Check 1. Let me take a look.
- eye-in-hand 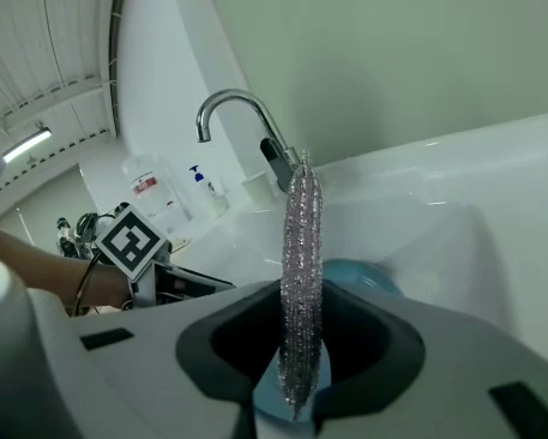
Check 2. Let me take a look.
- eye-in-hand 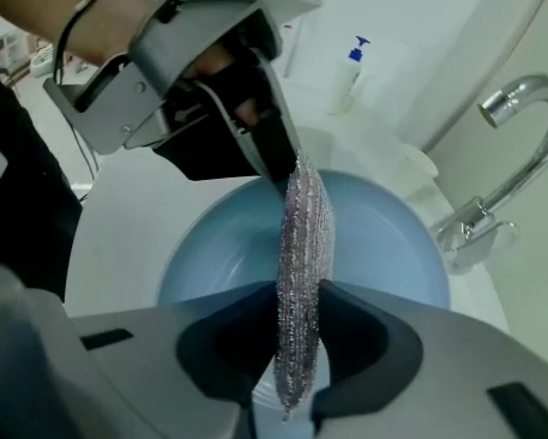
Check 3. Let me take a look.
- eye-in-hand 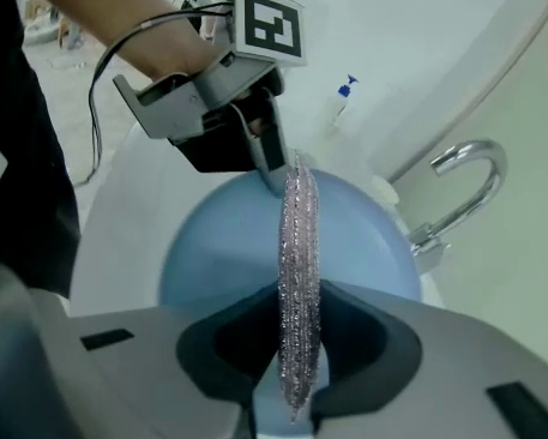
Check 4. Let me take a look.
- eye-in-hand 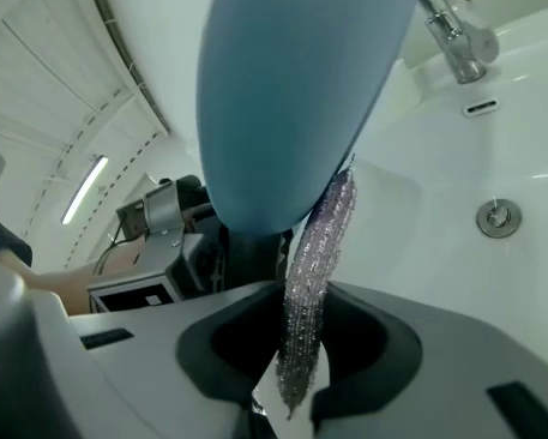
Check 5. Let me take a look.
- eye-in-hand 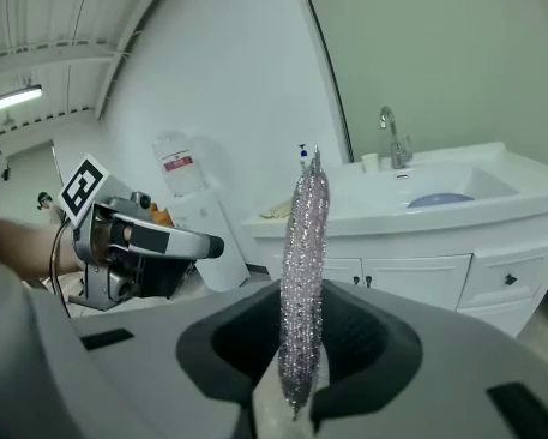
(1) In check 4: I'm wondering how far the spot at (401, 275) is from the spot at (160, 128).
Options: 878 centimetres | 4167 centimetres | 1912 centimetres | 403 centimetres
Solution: 403 centimetres
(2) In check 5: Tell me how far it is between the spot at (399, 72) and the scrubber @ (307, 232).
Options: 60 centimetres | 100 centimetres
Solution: 100 centimetres
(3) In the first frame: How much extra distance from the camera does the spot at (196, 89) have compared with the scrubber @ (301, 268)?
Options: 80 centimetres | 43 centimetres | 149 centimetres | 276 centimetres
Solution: 43 centimetres
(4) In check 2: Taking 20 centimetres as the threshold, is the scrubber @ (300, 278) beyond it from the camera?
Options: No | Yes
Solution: No
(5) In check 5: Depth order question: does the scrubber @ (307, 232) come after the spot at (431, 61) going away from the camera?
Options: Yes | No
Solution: No
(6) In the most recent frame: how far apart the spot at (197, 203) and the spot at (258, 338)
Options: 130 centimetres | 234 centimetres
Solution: 130 centimetres
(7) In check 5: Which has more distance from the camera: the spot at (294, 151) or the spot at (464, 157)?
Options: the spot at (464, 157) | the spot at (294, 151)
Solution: the spot at (294, 151)
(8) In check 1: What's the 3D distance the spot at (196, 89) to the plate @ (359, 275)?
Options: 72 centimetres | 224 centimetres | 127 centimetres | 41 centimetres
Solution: 72 centimetres
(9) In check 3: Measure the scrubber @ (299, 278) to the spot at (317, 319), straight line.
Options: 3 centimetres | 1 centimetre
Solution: 3 centimetres
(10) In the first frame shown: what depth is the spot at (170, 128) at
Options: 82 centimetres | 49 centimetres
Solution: 82 centimetres
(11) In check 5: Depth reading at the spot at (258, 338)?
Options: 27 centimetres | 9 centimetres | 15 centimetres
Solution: 9 centimetres
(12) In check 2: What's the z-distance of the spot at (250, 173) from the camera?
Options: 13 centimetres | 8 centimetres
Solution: 13 centimetres
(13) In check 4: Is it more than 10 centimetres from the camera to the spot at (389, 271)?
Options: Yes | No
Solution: Yes
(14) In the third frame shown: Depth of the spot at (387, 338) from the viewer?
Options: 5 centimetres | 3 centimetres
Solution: 5 centimetres
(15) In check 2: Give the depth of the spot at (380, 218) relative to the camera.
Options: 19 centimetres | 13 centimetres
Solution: 13 centimetres
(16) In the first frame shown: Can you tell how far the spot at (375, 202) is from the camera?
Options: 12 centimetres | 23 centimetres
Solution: 23 centimetres
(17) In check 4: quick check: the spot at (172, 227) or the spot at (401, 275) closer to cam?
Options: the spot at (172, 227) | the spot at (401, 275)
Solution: the spot at (172, 227)
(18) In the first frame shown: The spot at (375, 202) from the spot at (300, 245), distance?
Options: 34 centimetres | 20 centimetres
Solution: 20 centimetres
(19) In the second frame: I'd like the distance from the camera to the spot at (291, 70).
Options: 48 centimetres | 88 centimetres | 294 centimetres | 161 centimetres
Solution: 88 centimetres
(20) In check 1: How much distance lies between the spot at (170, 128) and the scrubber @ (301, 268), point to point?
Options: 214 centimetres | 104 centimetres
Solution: 104 centimetres
